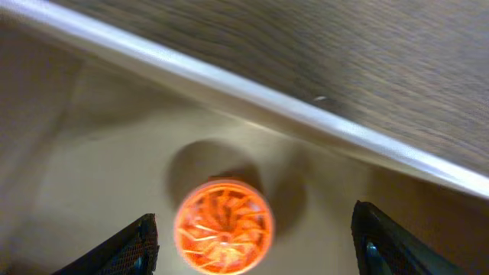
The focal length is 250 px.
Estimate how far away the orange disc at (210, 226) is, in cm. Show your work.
Real size: about 5.3 cm
Edges: (174, 226), (273, 226)
Apparent size = 273 - 174 = 99 px
Distance = focal length * real size / apparent size = 250 * 5.3 / 99 = 13.4 cm
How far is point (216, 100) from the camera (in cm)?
15.2
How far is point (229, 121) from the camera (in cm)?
15.3
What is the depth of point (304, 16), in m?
0.154
